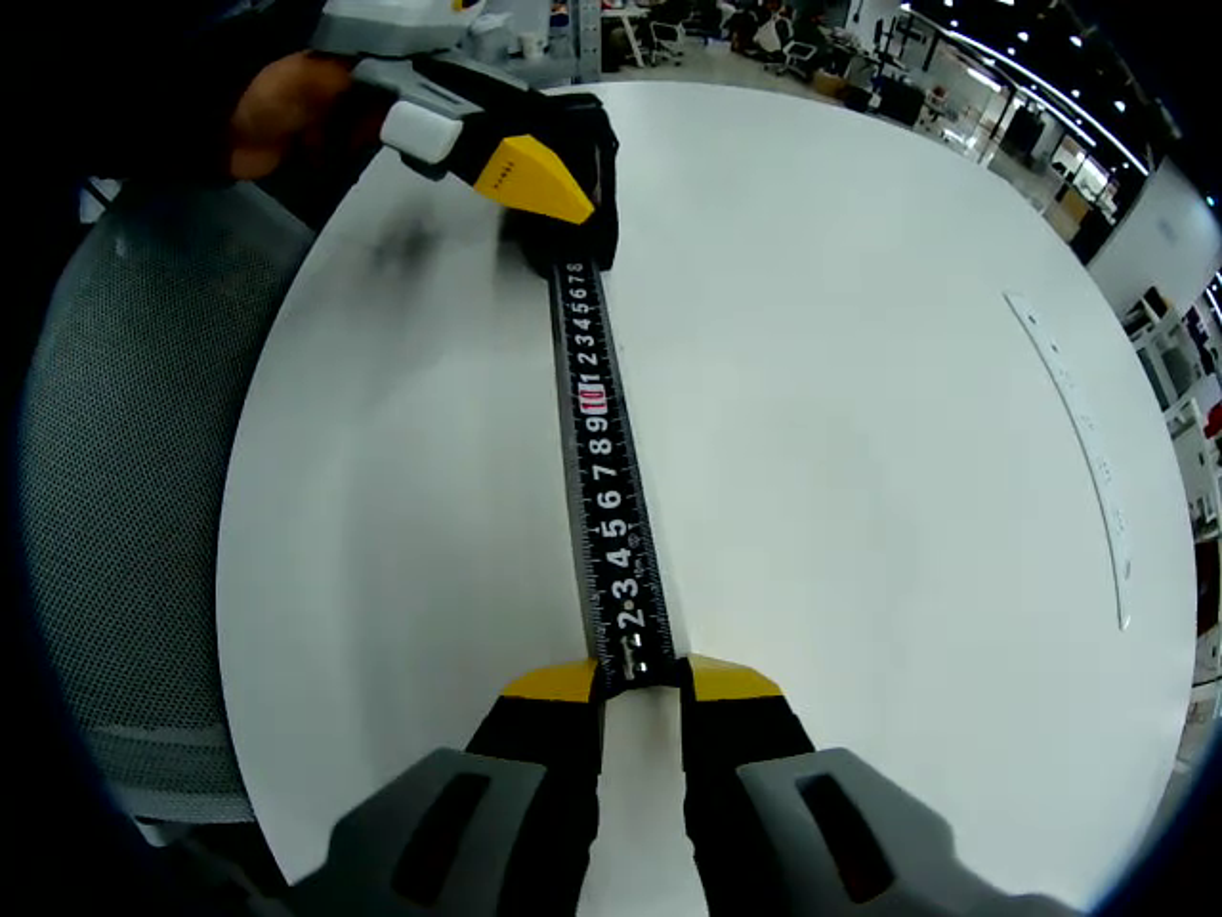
- open gripper how much for the tape measure in inches?
- 0.9 in
- The tape measure is how far from the camera in inches?
- 5.0 in
